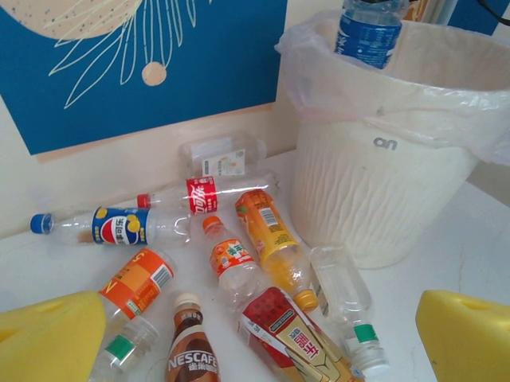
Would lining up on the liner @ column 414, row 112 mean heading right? Yes
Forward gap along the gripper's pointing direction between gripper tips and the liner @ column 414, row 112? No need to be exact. 0.23 meters
